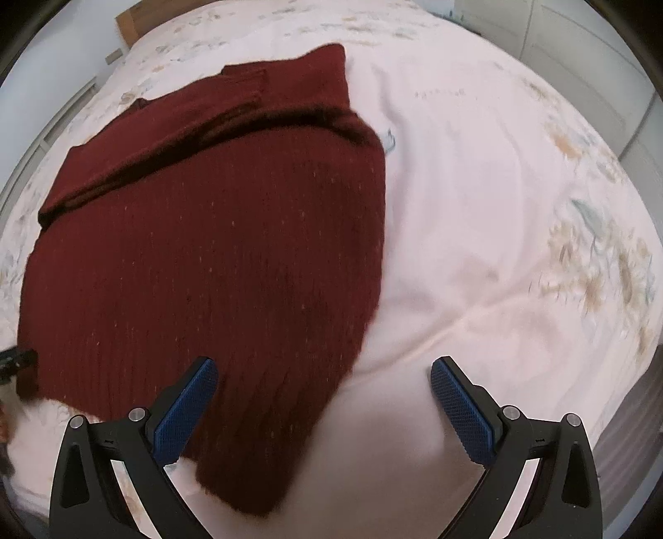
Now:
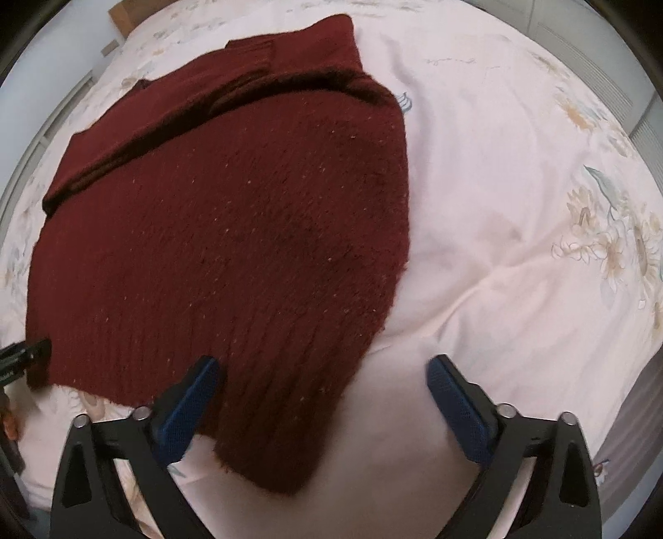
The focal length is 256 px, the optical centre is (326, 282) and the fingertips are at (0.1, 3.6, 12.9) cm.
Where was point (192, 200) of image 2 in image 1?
[180, 235]
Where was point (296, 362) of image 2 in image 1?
[269, 401]
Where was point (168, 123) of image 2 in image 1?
[160, 153]
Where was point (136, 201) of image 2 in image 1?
[128, 229]
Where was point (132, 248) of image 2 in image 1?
[123, 277]
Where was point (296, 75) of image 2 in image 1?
[283, 111]
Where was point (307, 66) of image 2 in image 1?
[296, 101]
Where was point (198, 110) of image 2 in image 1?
[189, 142]
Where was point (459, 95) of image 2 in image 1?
[444, 131]
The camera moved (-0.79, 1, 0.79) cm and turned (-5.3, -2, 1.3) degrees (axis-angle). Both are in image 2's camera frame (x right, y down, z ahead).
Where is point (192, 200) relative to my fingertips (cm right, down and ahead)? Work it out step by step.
Match in image 1: (180, 235)
Lens distortion: too large to triangulate
Depth ≈ 14.3 cm
Right of the camera ≈ -8.7 cm
Down from the camera ≈ -5.3 cm
From the fingertips = (right, down, depth) − fingertips = (-8.7, -5.3, 14.3) − (0.1, 3.6, 12.9) = (-8.8, -8.9, 1.4) cm
Between the fingers? no
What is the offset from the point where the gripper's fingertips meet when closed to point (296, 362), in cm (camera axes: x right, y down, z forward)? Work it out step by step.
Match in image 1: (269, 401)
Lens distortion: too large to triangulate
Depth ≈ 10.4 cm
Right of the camera ≈ -1.3 cm
Down from the camera ≈ 3.4 cm
From the fingertips = (right, down, depth) − fingertips = (-1.3, 3.4, 10.4) − (0.1, 3.6, 12.9) = (-1.4, -0.2, -2.5) cm
Between the fingers? yes
